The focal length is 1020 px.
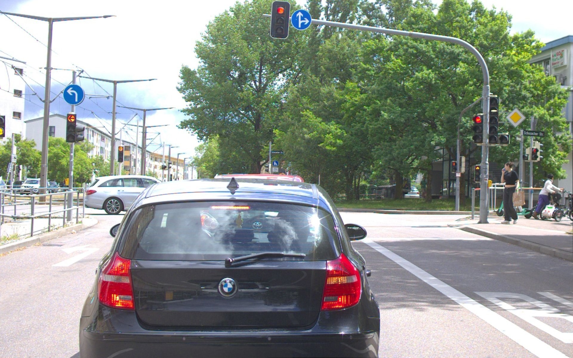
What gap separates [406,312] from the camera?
36.1ft

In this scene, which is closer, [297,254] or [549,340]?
[297,254]

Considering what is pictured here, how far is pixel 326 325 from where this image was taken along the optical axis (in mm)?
5388

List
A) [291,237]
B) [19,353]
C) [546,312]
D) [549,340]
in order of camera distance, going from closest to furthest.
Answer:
[291,237] → [19,353] → [549,340] → [546,312]

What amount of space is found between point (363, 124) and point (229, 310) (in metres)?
59.0

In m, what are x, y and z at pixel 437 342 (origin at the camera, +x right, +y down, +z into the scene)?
(1.35, 1.47, 9.02)

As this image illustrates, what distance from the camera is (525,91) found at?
5624 cm

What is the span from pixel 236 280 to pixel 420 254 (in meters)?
14.1

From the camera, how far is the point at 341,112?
7075cm

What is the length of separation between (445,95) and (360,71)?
984 cm

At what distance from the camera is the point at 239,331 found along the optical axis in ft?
17.2

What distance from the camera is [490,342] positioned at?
918cm

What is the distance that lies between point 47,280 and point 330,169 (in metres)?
57.8

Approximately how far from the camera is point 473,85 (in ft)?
185

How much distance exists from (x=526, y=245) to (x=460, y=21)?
38.8m

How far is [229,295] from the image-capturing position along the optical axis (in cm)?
527

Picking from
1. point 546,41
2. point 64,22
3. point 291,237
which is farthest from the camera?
point 546,41

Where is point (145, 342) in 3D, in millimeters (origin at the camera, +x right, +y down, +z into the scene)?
(-719, 859, 5285)

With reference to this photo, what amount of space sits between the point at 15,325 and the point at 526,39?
170ft

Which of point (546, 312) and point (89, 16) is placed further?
point (89, 16)

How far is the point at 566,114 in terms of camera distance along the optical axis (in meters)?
57.0

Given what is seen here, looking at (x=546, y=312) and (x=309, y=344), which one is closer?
(x=309, y=344)

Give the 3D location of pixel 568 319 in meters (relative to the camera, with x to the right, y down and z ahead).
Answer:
(2.96, 1.50, 10.68)
